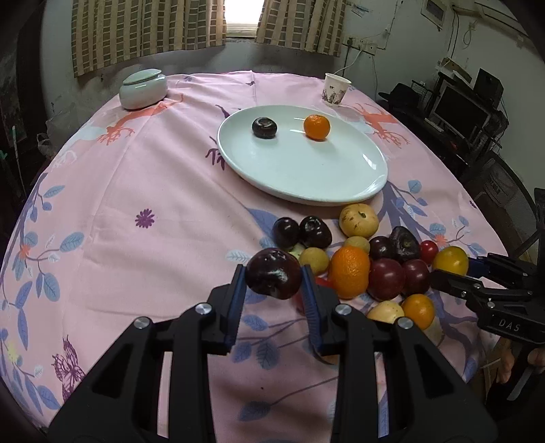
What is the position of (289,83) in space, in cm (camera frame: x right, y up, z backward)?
(5.5, 42.6, -57.2)

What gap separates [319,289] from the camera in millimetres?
97

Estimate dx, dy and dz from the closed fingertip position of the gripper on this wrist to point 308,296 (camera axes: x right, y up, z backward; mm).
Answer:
(18, -3, 37)

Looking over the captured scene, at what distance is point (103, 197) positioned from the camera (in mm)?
211

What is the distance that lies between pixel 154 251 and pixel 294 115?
332mm

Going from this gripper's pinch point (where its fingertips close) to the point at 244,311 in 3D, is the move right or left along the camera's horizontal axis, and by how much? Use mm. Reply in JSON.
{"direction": "left", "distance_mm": 22}

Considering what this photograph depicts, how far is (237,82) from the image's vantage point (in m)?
0.53

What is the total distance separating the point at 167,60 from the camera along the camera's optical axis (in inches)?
31.60

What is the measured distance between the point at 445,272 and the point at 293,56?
4.139 feet

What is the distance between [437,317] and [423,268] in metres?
0.07

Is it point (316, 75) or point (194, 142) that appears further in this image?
point (316, 75)

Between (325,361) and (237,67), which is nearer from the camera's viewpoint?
(325,361)

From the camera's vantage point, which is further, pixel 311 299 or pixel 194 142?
pixel 194 142

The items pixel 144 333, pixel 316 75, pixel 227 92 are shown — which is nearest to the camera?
pixel 144 333

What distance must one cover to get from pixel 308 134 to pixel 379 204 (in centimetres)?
16.6

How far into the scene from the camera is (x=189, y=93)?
45.3cm

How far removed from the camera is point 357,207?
0.714ft

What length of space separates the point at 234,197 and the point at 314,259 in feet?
0.39

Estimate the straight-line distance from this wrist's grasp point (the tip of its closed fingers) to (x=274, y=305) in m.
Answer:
0.05

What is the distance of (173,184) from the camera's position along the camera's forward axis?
0.24 m

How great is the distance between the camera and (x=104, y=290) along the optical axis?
0.14 meters

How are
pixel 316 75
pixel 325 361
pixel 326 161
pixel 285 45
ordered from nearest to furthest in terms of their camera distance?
pixel 325 361 < pixel 326 161 < pixel 285 45 < pixel 316 75

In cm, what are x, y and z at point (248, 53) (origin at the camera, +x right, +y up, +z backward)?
(-13.0, 89.8, -89.0)

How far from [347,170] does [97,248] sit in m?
0.35

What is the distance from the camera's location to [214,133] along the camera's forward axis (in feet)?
1.06

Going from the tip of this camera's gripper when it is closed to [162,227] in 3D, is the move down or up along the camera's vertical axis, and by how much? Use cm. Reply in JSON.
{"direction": "up", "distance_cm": 2.3}

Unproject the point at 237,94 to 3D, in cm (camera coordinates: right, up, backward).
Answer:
(-9.0, 31.5, -47.1)
